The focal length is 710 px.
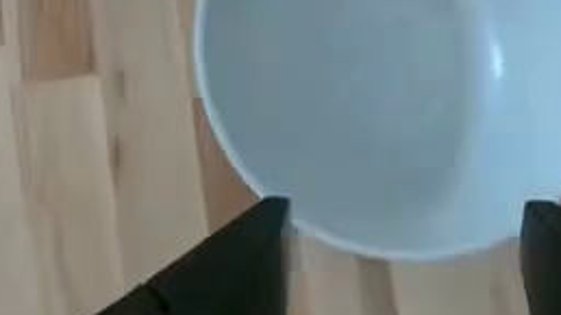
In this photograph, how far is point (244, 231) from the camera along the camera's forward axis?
95 mm

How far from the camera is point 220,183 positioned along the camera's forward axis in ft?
1.194

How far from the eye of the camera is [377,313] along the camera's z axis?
359mm

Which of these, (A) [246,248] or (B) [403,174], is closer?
(A) [246,248]

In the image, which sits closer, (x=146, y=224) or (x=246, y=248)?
(x=246, y=248)

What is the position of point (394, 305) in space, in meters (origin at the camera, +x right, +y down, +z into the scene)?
(0.059, 0.075, 0.359)

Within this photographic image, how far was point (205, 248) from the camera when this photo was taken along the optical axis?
0.293 feet

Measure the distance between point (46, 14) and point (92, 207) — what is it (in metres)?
0.102

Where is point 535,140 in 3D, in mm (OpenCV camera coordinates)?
(101, -7, 270)

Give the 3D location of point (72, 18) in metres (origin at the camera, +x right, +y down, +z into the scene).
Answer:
(-0.105, -0.072, 0.370)

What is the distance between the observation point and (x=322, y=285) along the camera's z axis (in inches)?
14.19

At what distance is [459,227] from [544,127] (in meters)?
0.052

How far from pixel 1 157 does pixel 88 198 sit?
48 mm

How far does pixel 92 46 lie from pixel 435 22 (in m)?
0.178

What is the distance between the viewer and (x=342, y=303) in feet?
1.180

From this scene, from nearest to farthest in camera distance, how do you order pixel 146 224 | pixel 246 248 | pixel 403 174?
pixel 246 248 → pixel 403 174 → pixel 146 224

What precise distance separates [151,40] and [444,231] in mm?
185

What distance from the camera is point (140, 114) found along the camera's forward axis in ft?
1.203

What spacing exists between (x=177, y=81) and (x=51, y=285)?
0.118 meters

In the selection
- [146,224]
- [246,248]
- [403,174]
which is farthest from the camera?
[146,224]

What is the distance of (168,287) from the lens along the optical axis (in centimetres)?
7.8

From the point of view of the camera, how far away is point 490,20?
28.5cm
